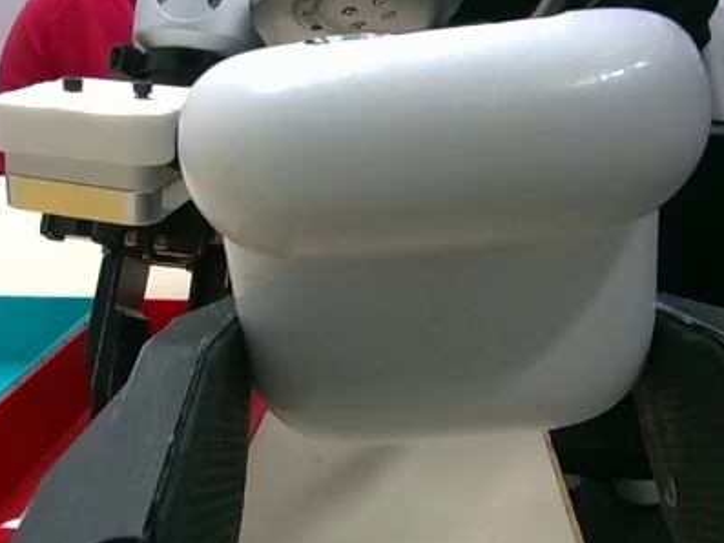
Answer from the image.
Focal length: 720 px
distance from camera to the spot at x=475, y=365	86 millimetres
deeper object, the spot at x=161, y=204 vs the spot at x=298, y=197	The spot at x=161, y=204
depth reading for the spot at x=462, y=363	86 millimetres
